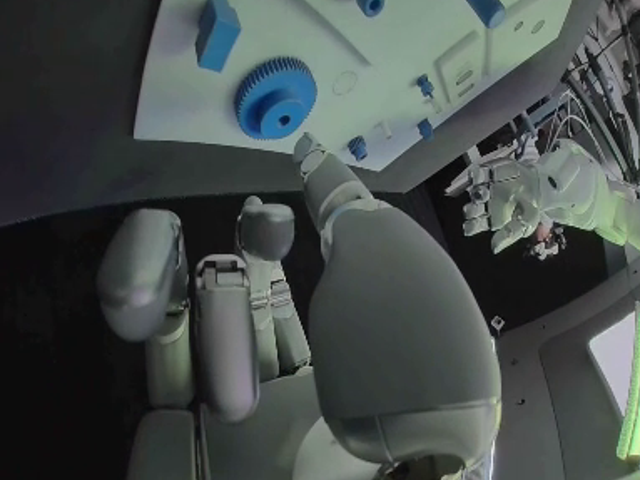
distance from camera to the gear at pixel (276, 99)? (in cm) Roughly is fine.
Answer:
13 centimetres
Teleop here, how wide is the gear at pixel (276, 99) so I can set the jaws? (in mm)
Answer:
56 millimetres
